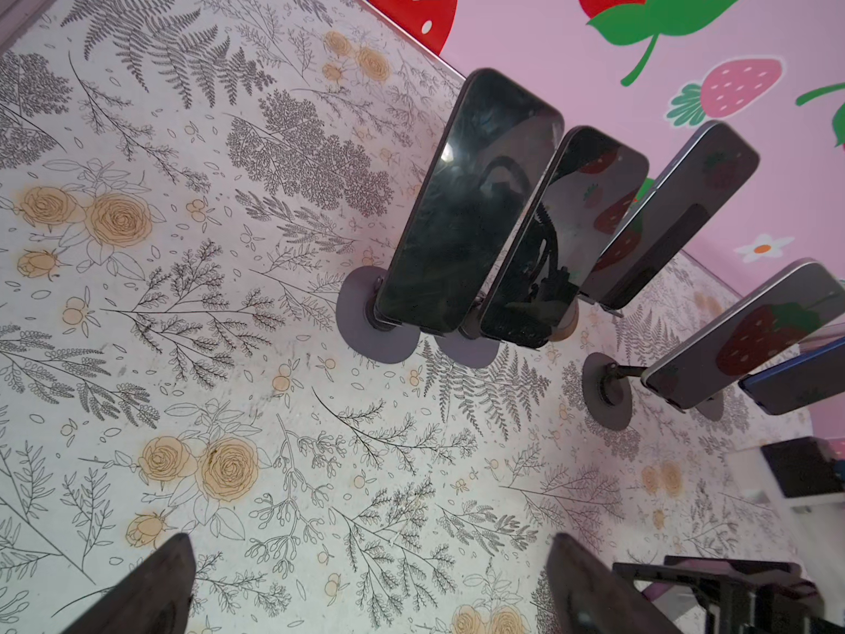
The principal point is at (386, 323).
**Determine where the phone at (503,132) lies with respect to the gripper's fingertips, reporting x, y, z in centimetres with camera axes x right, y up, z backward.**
7.6, 16.5, -11.8

